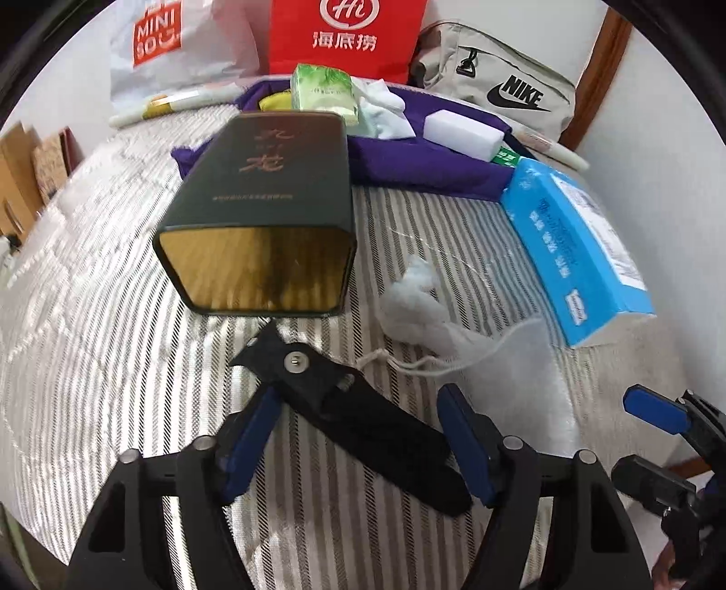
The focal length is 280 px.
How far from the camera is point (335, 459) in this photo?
0.363ft

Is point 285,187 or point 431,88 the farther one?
point 431,88

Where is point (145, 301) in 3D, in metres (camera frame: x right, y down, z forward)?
(-0.125, -0.008, 0.129)

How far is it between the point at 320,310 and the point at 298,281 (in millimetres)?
26

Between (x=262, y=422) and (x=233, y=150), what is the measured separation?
121 millimetres

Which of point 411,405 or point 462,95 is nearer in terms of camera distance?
point 411,405

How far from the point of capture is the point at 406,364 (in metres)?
0.138

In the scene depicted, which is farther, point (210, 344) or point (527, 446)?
point (210, 344)

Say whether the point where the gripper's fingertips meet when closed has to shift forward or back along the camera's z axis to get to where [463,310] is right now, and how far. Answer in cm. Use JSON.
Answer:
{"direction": "forward", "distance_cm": 2.9}

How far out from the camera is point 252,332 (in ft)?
0.434

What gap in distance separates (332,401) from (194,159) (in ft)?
0.650

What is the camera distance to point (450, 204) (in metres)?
0.213

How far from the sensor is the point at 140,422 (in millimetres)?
99

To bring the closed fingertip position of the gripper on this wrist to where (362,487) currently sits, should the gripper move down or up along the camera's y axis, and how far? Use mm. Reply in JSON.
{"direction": "down", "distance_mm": 41}

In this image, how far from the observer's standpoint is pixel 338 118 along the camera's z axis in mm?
143

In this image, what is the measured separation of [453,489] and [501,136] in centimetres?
32.1

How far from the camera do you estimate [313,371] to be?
123 mm

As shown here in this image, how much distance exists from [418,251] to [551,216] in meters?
0.111

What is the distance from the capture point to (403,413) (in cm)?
11.8

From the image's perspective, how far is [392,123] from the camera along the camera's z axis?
0.754ft

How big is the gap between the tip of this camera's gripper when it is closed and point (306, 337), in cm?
3.5

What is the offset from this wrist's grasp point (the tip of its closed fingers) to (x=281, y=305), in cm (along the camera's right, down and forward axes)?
(-3.7, -4.0, 0.0)

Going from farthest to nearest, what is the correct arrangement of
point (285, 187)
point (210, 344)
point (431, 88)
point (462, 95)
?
point (431, 88) > point (462, 95) > point (210, 344) > point (285, 187)

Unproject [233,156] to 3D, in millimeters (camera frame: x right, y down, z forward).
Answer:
(-58, -74, 104)

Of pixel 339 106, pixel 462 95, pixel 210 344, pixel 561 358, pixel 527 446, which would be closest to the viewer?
pixel 527 446

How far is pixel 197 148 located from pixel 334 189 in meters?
0.146

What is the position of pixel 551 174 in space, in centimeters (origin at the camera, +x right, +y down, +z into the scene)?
(16.4, -12.0, 17.2)
